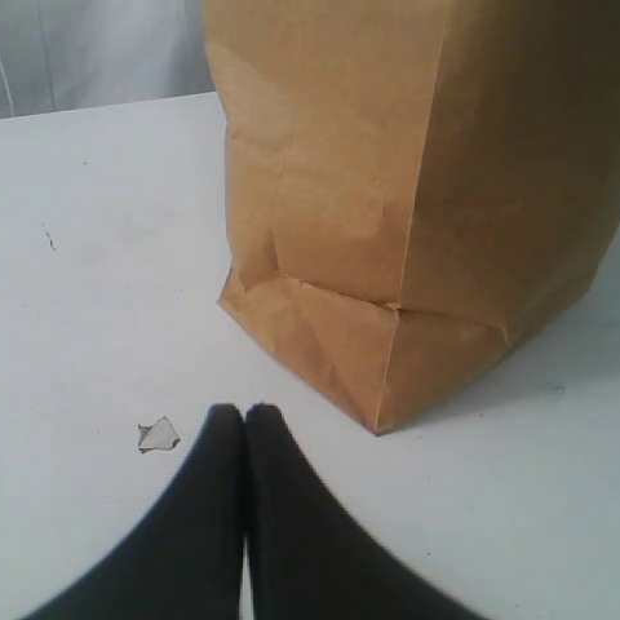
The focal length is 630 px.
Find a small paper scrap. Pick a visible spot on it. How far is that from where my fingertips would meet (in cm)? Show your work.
Where the fingertips would meet: pixel (243, 450), depth ≈ 12.0 cm
Small paper scrap: pixel (156, 435), depth ≈ 31.4 cm
Forward = object depth - fingertip depth = 31.4 - 12.0 = 19.4 cm
Right of the fingertips ≈ -4.0 cm
Down from the fingertips ≈ 4.5 cm
Distance = √(forward² + right² + down²) = √(19.4² + (-4.0)² + 4.5²) = 20.3 cm
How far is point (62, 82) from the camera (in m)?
0.712
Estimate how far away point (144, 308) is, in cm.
39.9
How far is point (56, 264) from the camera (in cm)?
43.7
